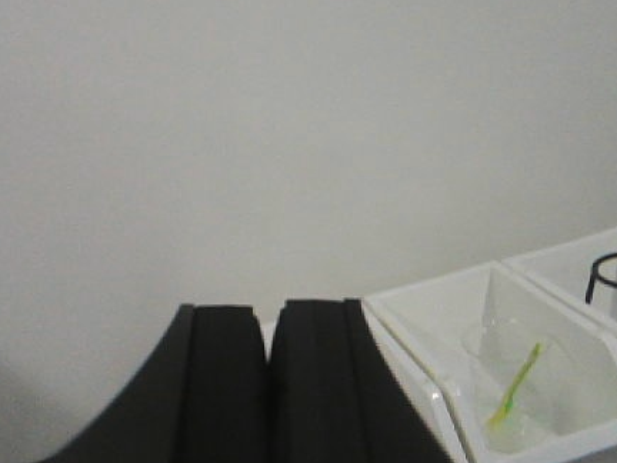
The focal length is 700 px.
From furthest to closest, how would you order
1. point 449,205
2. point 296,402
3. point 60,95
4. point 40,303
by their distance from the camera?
point 449,205 → point 40,303 → point 60,95 → point 296,402

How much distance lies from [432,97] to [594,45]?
0.204m

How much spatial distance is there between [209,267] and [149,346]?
10.1 centimetres

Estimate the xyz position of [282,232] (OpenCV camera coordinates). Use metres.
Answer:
(-0.028, 0.001, 0.762)

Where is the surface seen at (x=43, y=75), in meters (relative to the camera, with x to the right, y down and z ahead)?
(-0.251, -0.148, 0.646)

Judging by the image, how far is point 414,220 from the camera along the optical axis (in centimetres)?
80.5

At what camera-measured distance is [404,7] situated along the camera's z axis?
72.8 centimetres

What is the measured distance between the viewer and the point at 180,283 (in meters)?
0.746

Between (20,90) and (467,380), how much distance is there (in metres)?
0.513

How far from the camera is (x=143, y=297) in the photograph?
739mm

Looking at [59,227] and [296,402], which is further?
[59,227]

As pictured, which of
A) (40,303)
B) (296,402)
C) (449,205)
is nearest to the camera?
(296,402)

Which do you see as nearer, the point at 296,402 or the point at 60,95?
the point at 296,402

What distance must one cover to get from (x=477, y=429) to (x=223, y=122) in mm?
368

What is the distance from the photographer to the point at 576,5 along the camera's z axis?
0.784 m

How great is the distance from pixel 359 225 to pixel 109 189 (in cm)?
27.4

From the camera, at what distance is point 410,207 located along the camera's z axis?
31.42 inches

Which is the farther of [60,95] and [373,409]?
[60,95]

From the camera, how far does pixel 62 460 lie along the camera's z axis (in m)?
0.079

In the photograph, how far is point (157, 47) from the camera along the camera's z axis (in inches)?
26.32

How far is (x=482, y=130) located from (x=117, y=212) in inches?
16.10

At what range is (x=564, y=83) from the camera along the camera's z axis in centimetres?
80.8

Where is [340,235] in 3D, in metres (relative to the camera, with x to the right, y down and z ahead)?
(0.036, 0.004, 0.783)
